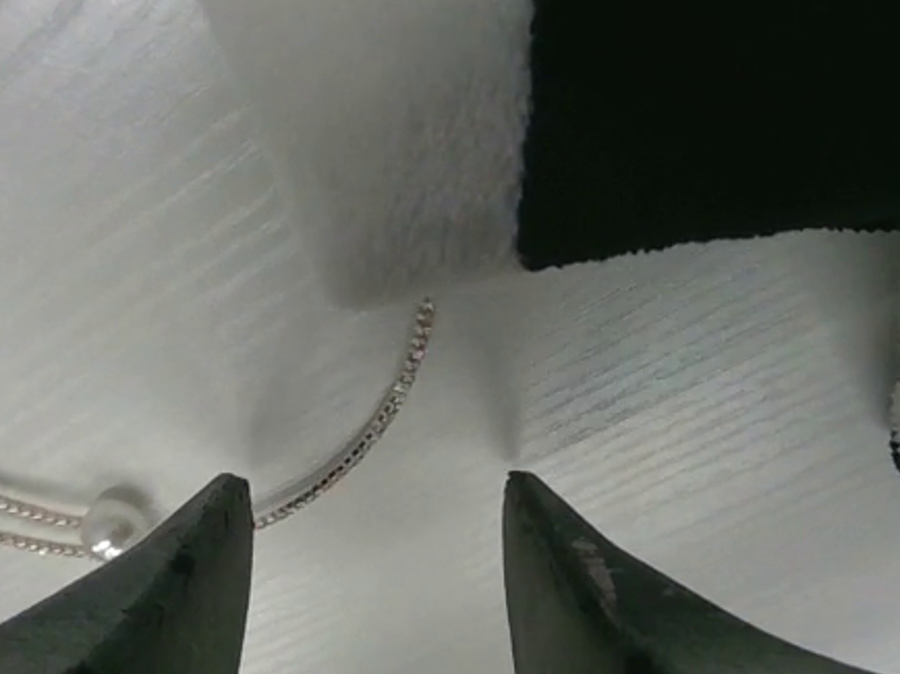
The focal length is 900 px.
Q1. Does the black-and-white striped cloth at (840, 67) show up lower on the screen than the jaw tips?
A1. no

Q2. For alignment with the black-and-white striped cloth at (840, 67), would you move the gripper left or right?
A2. right

